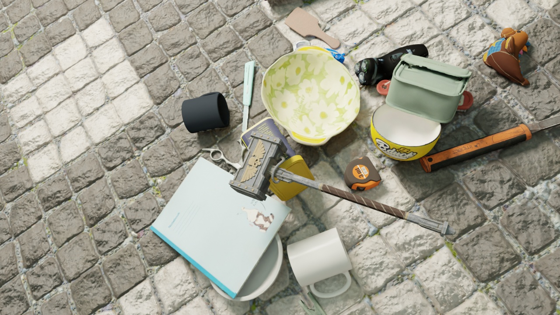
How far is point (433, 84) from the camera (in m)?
0.67
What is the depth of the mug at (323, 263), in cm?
68.7
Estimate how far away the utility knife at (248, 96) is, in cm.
85.7
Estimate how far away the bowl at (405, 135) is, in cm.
71.3
